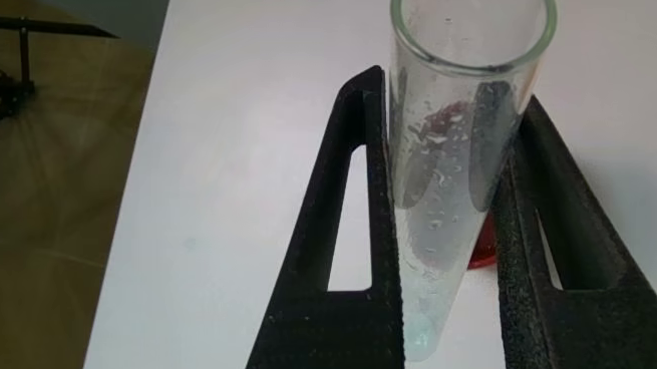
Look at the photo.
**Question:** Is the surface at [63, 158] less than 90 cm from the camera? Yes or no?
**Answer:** no

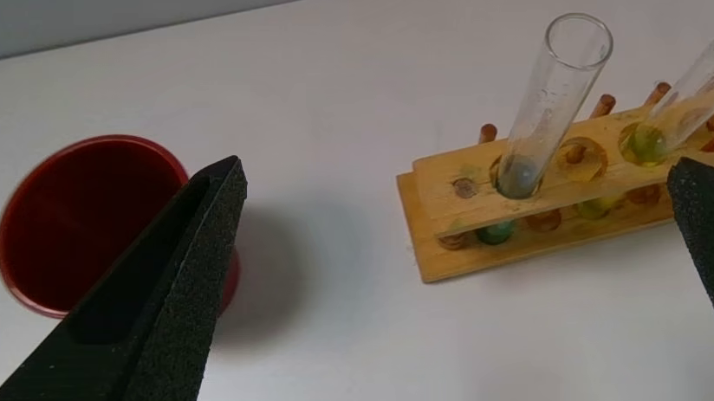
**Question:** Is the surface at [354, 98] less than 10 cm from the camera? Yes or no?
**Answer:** no

